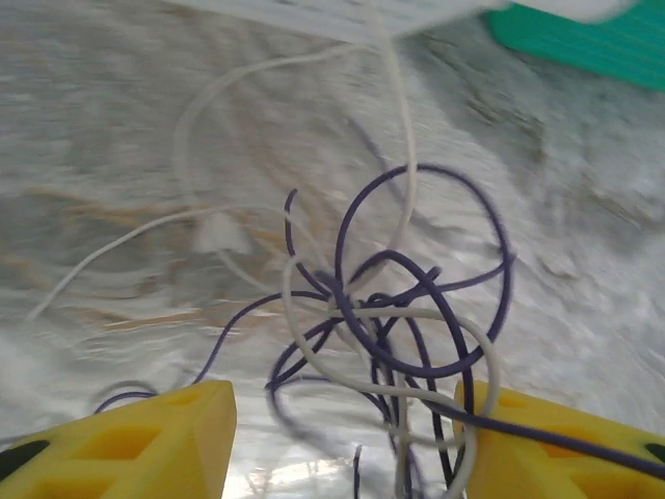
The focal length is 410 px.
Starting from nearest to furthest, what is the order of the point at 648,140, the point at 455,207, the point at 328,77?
the point at 328,77 < the point at 455,207 < the point at 648,140

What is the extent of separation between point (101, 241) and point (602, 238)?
29.6 cm

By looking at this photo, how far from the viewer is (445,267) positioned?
8.53 inches

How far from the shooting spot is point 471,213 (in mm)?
226

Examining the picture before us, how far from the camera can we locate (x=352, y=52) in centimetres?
19.7

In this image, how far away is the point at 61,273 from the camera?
14.3 centimetres

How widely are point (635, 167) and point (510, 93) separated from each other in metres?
0.130

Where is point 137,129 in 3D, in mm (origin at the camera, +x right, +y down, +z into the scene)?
(-77, -46, 155)

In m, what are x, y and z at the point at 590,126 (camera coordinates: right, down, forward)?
(0.172, -0.084, 0.275)

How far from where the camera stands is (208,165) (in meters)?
0.166

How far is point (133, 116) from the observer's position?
0.155 metres

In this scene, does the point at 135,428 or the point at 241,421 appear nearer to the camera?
the point at 135,428

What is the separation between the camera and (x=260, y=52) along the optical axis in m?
0.178

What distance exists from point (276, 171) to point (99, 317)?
9.0 centimetres

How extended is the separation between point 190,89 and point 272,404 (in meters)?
0.135

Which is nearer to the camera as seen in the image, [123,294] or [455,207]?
[123,294]

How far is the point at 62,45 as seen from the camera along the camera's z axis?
14.6 cm

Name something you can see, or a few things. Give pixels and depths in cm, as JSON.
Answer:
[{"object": "table", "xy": [104, 125], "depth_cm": 15.1}]
